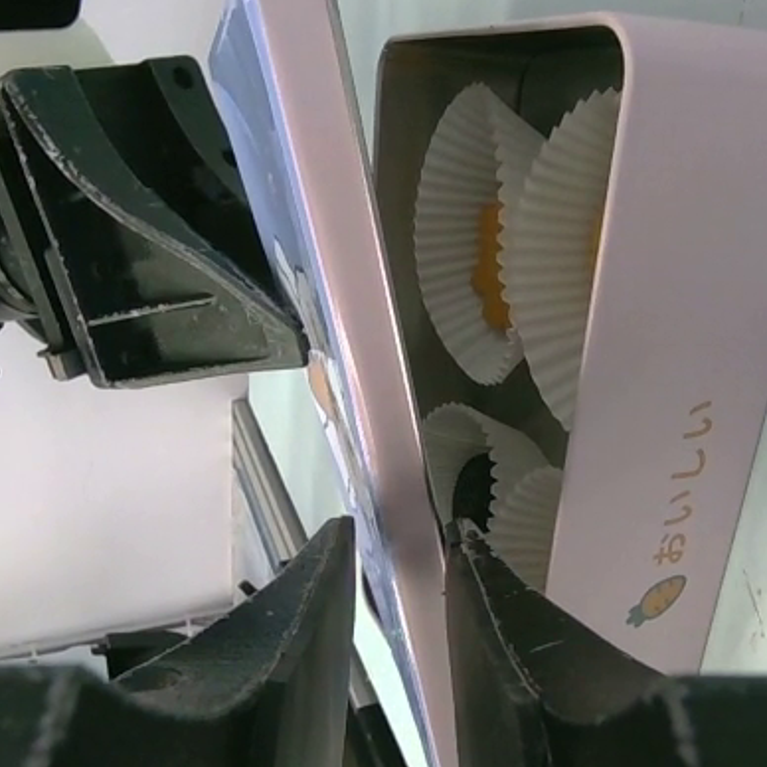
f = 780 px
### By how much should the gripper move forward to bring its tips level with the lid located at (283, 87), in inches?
1.6 in

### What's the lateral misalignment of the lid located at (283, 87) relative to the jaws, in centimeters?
left by 1.8 cm

